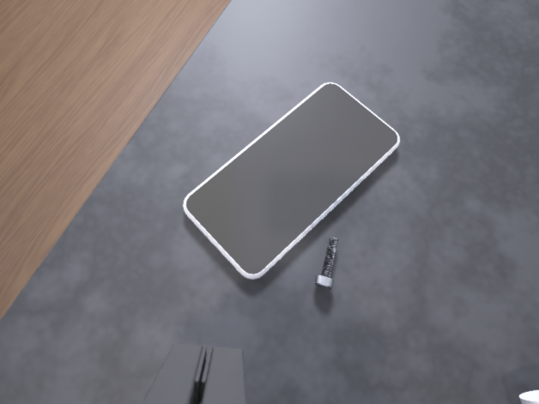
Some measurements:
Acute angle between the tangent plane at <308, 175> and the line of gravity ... 90°
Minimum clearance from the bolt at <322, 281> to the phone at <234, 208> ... 1.2 cm
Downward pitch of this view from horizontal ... 69°
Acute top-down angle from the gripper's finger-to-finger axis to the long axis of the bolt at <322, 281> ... 77°
